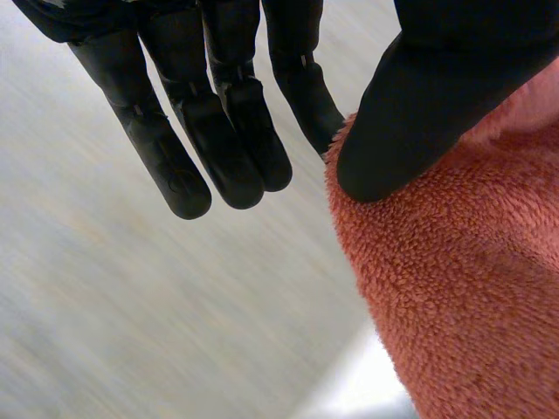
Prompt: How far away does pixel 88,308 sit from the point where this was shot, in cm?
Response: 49.2

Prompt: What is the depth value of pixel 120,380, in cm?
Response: 48.7

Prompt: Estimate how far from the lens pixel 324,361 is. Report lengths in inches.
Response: 21.0

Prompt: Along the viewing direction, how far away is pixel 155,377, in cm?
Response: 49.5

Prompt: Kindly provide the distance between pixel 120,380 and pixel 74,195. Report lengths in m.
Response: 0.277

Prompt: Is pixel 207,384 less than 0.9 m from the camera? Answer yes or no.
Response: Yes.

